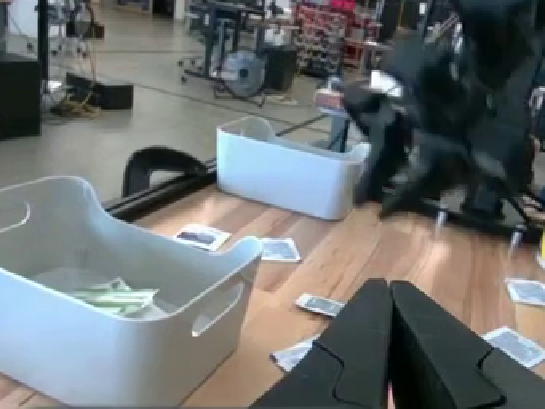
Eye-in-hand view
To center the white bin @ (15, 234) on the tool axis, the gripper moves 0.26 meters left and 0.08 meters down.
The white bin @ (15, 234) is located 0.38 meters from the end effector's fingertips.
